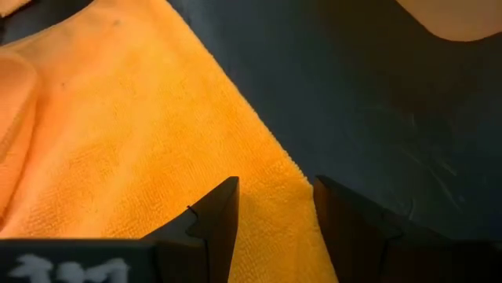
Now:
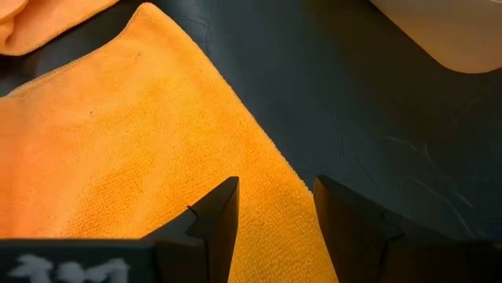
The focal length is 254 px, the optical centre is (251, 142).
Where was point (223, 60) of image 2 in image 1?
[205, 30]
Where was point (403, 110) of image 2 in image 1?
[392, 79]
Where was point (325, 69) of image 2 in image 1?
[312, 38]
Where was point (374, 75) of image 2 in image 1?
[363, 43]
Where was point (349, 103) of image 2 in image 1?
[336, 72]
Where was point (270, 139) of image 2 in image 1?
[252, 110]
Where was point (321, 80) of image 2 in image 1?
[307, 49]
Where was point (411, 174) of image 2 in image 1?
[397, 144]
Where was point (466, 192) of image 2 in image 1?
[452, 161]
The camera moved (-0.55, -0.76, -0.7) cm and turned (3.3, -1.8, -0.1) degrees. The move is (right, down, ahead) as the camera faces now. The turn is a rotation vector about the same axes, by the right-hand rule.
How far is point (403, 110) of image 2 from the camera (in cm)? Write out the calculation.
Match in image 1: (392, 79)
Lens distortion: small
Without the rotation = (392, 79) rotated by (-3.3, 1.8, 0.1) degrees = (401, 94)
Shift in y = 94 - 110 = -16 px
Pixels from centre = 94 - 142 = -48 px
Depth = (focal length · move down - pixels from centre · move ahead) / shift = (254 · (-0.76) - (-48) · (-0.7)) / (-16) = (-193.04 - 33.6) / (-16) = -226.64 / (-16) = 14.2 cm
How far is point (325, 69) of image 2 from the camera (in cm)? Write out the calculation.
Match in image 1: (312, 38)
Lens distortion: small
Without the rotation = (312, 38) rotated by (-3.3, 1.8, 0.1) degrees = (319, 54)
Shift in y = 54 - 69 = -15 px
Pixels from centre = 54 - 142 = -88 px
Depth = (focal length · move down - pixels from centre · move ahead) / shift = (254 · (-0.76) - (-88) · (-0.7)) / (-15) = (-193.04 - 61.6) / (-15) = -254.64 / (-15) = 17.0 cm
